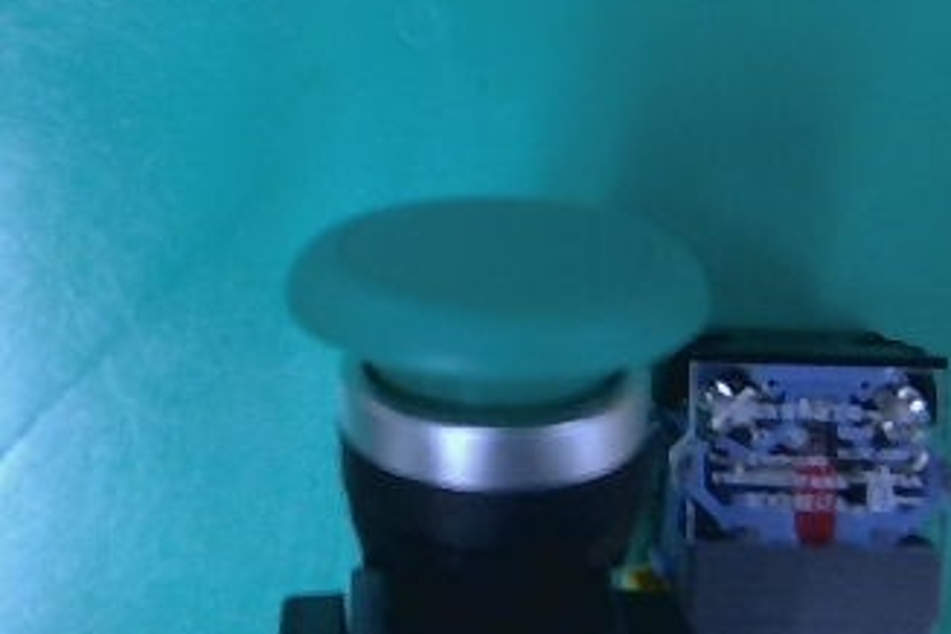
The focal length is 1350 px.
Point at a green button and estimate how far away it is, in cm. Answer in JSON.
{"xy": [478, 303], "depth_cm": 12.8}
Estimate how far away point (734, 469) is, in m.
0.178
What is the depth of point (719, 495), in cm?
17.8
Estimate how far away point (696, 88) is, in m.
0.197
